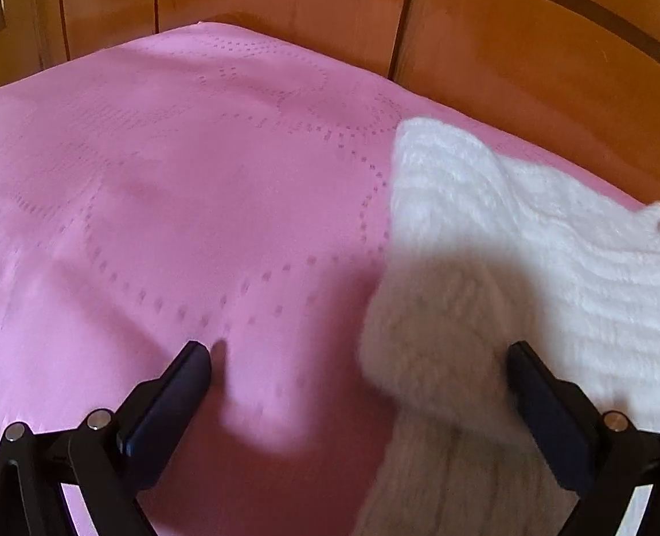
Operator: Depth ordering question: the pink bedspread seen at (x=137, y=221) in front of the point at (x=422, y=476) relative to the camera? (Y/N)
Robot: N
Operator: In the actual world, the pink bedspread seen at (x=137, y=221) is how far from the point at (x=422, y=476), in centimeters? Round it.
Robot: It comes to 15 cm.
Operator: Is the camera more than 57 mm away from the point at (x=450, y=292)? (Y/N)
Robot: Y
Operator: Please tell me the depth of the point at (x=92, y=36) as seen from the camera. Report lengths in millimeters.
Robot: Around 454 mm.
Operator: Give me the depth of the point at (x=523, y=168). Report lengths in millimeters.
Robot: I'd estimate 194 mm.
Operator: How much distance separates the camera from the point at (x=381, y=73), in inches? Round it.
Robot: It's roughly 13 in from the lens.
